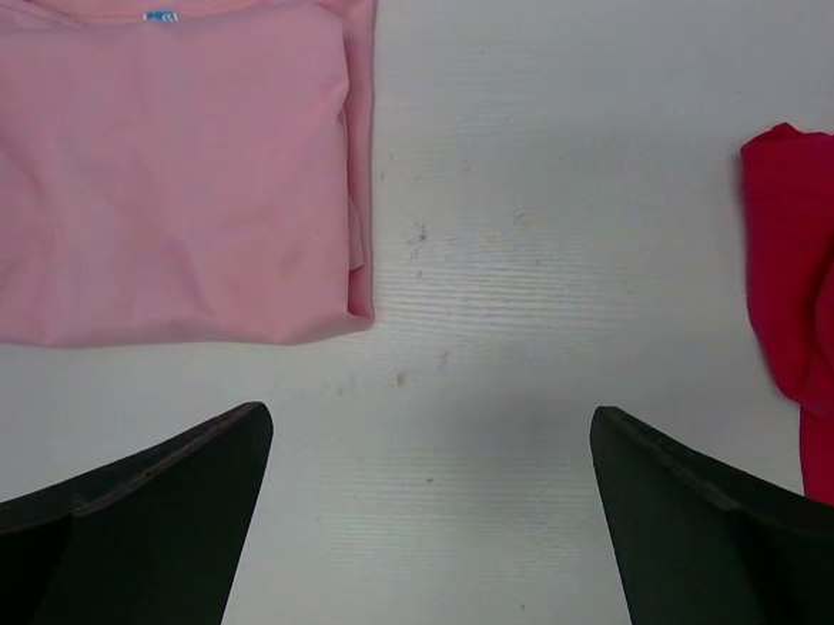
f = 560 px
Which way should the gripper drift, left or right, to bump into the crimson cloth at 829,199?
right

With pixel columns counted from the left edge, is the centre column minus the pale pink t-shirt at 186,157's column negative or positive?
positive

